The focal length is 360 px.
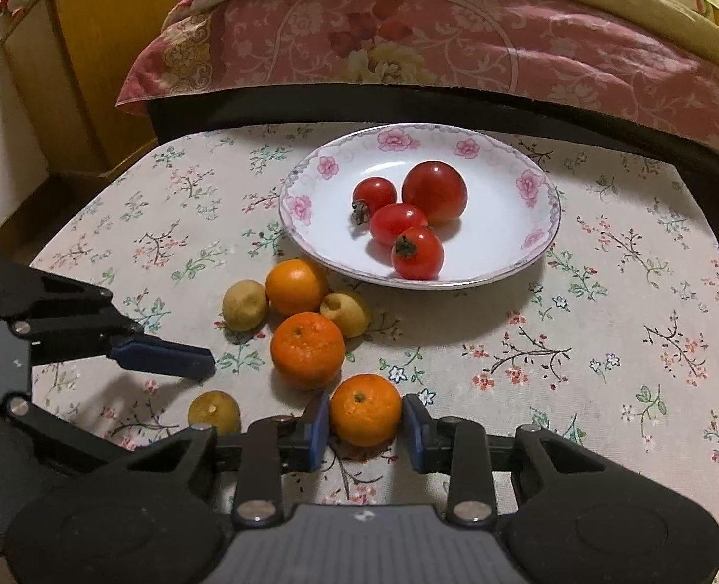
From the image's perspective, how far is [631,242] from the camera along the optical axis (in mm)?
225

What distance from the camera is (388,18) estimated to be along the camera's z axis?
0.879ft

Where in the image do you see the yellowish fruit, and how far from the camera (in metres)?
[214, 410], 0.153 metres

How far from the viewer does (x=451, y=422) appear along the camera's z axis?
0.103 m

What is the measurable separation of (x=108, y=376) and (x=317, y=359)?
0.146m

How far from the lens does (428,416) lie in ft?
0.383

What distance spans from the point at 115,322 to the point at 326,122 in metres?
0.304

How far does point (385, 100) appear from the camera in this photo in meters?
0.322

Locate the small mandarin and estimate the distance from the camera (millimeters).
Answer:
[365, 408], 140 millimeters

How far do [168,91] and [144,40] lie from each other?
49.1 centimetres

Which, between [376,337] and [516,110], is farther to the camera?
[516,110]

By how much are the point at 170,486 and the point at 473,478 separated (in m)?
0.061

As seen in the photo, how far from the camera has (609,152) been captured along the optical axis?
25.6cm

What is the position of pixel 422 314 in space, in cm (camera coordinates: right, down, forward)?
(3.5, 1.3, 20.3)

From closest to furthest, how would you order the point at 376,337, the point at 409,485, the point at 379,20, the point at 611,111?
the point at 409,485
the point at 376,337
the point at 611,111
the point at 379,20

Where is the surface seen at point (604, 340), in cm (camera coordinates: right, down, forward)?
(14.3, 2.6, 17.8)

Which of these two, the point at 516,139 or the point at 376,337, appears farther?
the point at 516,139

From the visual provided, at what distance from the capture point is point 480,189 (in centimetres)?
26.1

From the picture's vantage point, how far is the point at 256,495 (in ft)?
0.192
